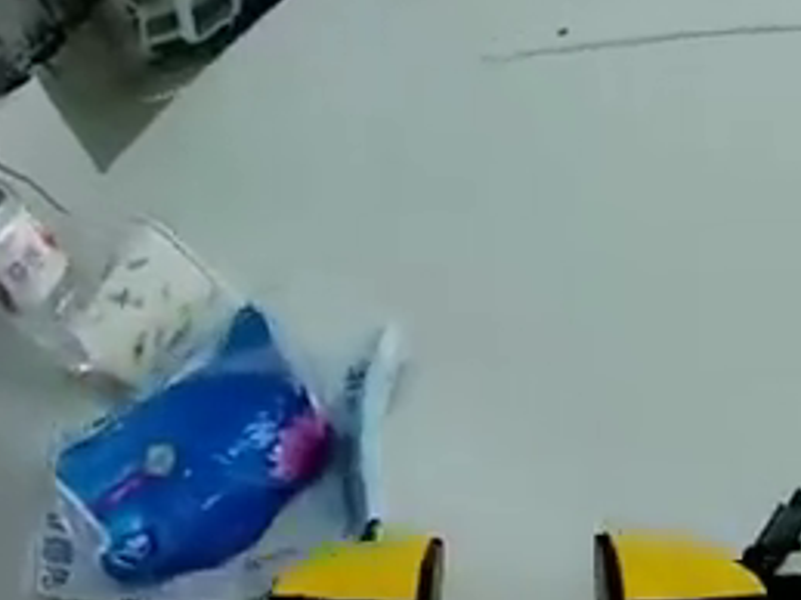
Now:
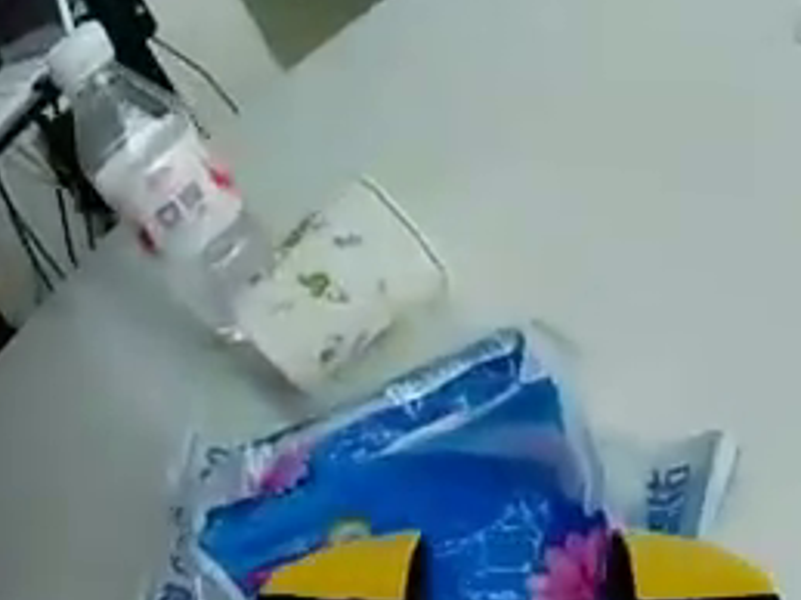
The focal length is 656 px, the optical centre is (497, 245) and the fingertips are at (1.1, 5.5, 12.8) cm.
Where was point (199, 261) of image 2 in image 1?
[45, 308]
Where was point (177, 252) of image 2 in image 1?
[27, 302]
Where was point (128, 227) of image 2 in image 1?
out of view
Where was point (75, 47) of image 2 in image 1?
out of view
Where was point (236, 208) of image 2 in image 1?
[64, 264]
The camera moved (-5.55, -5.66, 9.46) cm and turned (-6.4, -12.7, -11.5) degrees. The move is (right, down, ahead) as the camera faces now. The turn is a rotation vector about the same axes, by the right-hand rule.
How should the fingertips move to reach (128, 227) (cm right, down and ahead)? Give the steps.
In image 1: out of view, so can't triangulate
Depth by eye ≈ 26.0 cm
Right of the camera ≈ -16.5 cm
Down from the camera ≈ -0.8 cm
Offset = (right, down, depth) - fingertips = (-16.5, -0.8, 26.0) - (1.1, 5.5, 12.8) = (-17.6, -6.3, 13.2) cm
Between the fingers? no
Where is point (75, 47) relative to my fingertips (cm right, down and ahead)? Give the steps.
In image 1: out of view, so can't triangulate
Depth by eye ≈ 22.2 cm
Right of the camera ≈ -17.5 cm
Down from the camera ≈ -8.2 cm
Offset = (right, down, depth) - fingertips = (-17.5, -8.2, 22.2) - (1.1, 5.5, 12.8) = (-18.6, -13.7, 9.4) cm
Between the fingers? no
